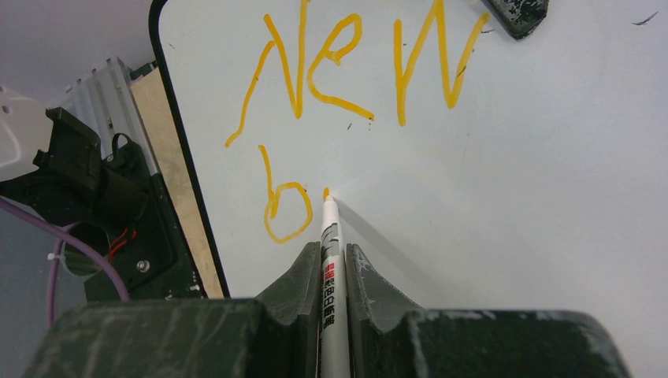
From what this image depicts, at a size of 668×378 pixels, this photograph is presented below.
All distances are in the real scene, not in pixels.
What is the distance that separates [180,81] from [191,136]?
0.097 feet

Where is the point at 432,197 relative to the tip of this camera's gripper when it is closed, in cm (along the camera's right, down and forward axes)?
(4.7, -2.4, 2.0)

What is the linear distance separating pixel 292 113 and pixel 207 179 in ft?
0.23

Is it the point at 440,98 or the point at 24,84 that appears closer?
the point at 440,98

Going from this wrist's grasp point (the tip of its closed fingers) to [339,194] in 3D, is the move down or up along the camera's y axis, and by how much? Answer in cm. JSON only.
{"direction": "up", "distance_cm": 2.6}

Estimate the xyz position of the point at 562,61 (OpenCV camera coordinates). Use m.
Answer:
(0.086, -0.051, 0.131)

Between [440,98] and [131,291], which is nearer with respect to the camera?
[440,98]

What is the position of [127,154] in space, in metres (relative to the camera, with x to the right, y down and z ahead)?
(-0.279, -0.051, 0.443)

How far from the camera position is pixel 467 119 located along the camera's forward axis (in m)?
0.15

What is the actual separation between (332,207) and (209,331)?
14.1 cm

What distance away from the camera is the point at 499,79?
138 mm

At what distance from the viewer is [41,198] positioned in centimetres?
29.2

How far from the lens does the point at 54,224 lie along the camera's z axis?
32.2 centimetres

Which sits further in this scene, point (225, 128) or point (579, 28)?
point (225, 128)

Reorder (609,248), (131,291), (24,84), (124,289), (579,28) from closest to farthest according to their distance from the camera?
(579,28)
(609,248)
(124,289)
(131,291)
(24,84)

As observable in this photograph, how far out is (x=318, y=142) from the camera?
0.17 meters

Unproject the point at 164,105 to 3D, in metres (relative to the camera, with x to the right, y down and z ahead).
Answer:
(-0.250, -0.125, 0.482)

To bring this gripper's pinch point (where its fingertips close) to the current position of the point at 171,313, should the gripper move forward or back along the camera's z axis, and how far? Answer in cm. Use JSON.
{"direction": "back", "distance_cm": 11.6}

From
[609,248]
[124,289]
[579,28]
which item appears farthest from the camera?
[124,289]

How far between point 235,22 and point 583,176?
169mm

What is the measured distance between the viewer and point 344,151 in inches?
6.67

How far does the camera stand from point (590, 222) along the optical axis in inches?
6.06

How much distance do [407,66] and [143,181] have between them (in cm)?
39.1

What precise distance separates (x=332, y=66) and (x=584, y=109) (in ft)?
0.35

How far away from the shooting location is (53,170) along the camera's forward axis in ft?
0.91

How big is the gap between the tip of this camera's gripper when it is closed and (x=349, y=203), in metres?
0.04

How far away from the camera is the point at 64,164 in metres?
0.29
